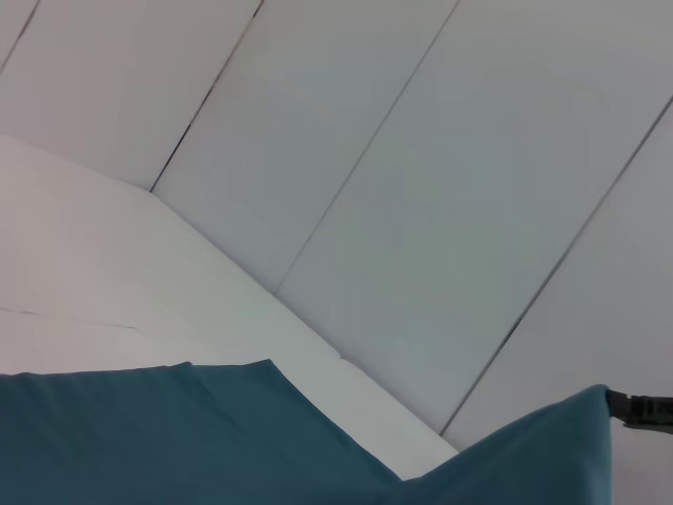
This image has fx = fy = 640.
Find the depth of pixel (382,477). In m, please. Answer in a sentence.
I'd say 0.647 meters.
How much distance separates the camera from pixel (268,271) in m? Tell me briefly.
1.154 meters from the camera.
Pixel (655,162) closer than 0.4 meters to the lens?
no
What's the distance from my viewpoint to pixel (87,56) in m? Tell me briefly.
Maybe 1.084 meters.
Which one's nearer, pixel (105,445) or pixel (361,359)? Answer in a sentence.
Pixel (105,445) is closest.
How far off is pixel (393,41) from whoever took this picture in m? Tell me briefly.
Somewhere near 1.112 meters.
